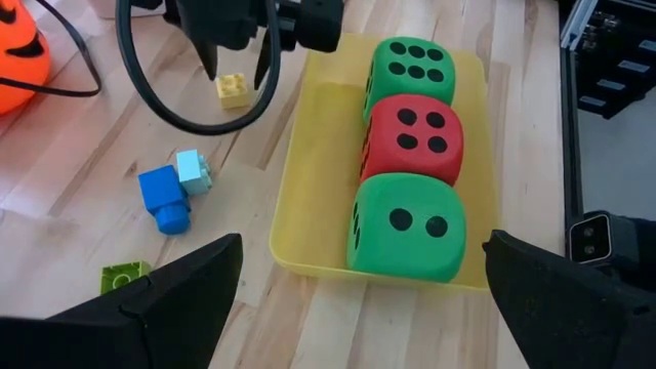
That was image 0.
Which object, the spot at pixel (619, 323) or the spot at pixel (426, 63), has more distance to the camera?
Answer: Farther: the spot at pixel (426, 63)
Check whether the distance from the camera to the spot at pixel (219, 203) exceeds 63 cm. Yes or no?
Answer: no
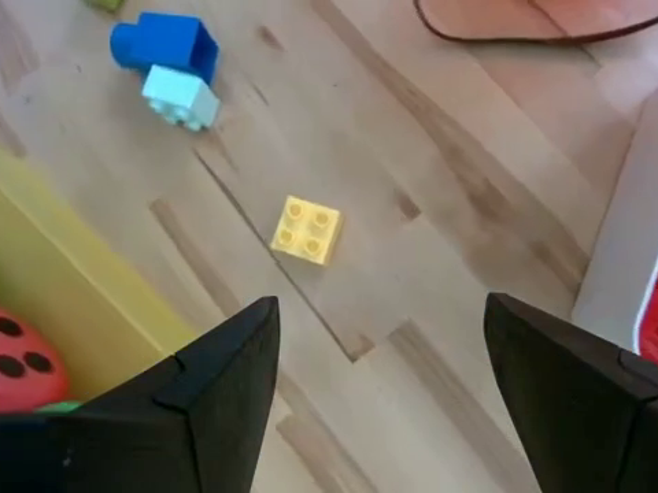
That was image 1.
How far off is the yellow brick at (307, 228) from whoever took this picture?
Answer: I'd say 25.3 cm.
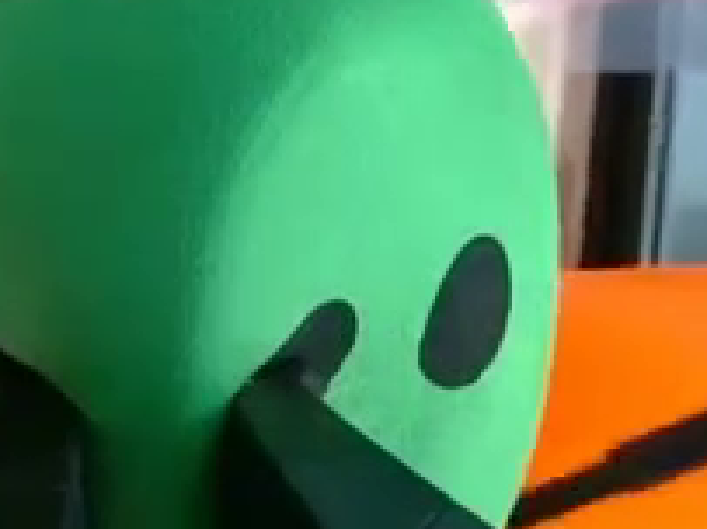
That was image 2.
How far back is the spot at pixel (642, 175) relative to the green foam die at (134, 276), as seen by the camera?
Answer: Approximately 30.8 cm.
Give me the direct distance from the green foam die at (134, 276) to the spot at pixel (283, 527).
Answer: Close to 2.2 cm.
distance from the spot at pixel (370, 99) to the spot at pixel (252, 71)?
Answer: My estimate is 1.5 cm.
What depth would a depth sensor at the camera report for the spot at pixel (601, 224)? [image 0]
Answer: 30.0 cm, roughly.
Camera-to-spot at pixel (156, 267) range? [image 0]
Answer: That's 29.9 cm.
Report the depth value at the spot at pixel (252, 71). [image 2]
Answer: Around 9.6 cm.
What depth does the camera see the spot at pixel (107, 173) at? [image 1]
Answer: It's about 29.3 cm away.
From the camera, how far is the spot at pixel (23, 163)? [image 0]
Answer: It's 33.2 cm away.
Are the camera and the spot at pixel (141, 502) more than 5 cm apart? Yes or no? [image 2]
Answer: yes
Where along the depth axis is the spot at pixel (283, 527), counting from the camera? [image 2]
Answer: Close to 8.5 cm.
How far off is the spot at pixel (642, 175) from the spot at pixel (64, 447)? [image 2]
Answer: The distance is about 33.4 cm.
